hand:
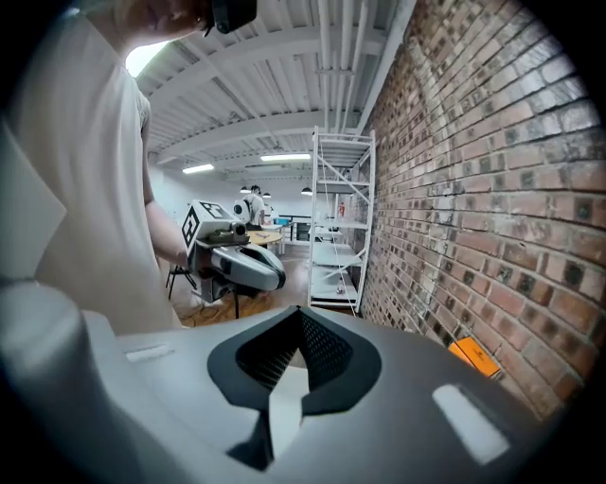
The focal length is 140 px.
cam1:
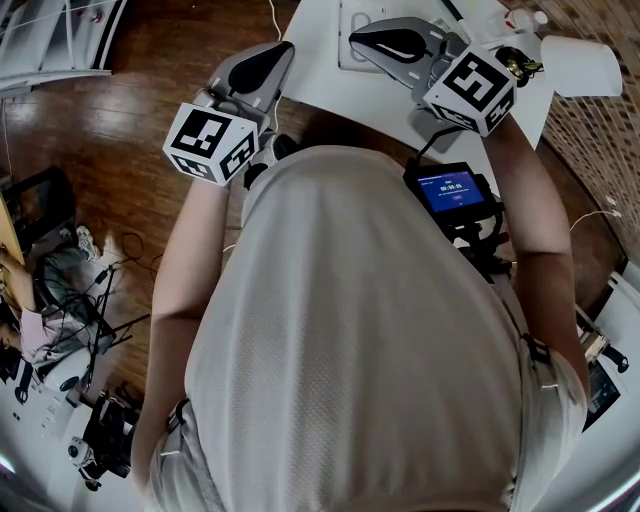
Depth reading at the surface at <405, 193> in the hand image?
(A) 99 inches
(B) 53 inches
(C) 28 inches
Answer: C
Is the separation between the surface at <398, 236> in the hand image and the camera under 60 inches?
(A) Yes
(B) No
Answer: A
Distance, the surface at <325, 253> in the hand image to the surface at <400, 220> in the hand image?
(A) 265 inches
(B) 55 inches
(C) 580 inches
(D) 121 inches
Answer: B
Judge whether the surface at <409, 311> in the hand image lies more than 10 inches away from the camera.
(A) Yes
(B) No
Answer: A
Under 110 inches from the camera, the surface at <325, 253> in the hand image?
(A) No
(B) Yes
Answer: B
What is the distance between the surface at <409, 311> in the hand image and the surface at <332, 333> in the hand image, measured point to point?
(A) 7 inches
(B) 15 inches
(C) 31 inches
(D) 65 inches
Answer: C
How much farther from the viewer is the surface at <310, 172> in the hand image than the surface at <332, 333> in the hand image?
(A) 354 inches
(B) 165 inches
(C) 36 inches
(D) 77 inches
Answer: B
